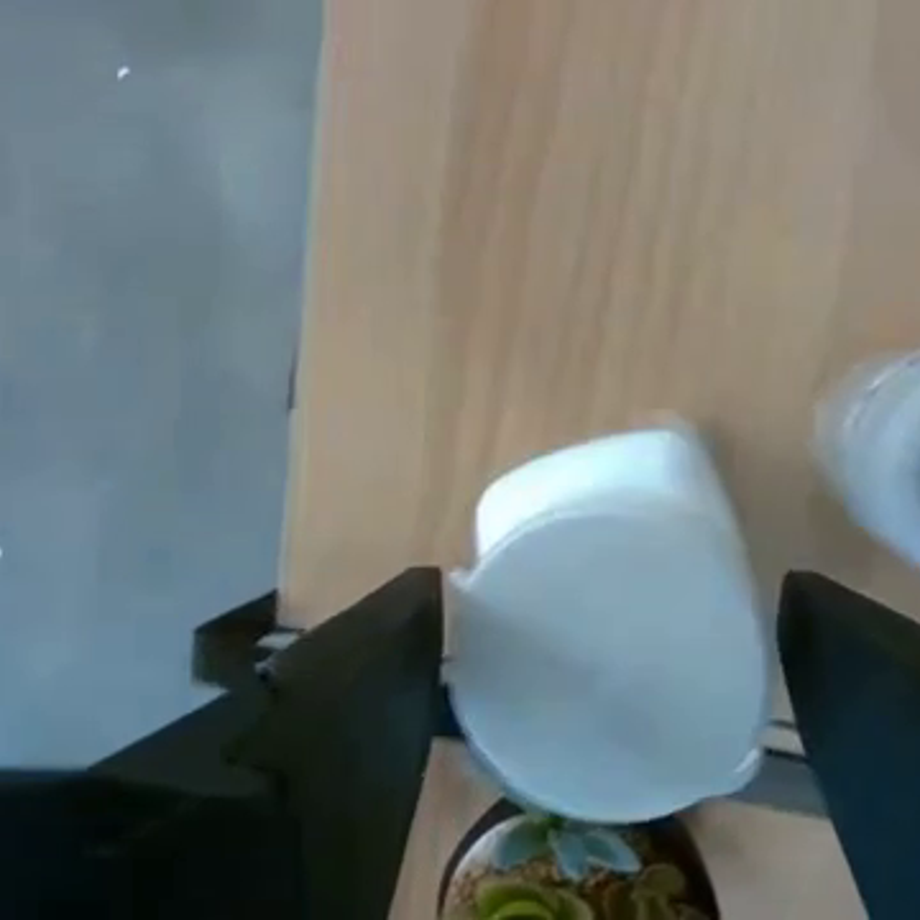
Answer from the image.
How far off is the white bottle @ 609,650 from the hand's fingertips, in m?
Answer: 0.016 m.
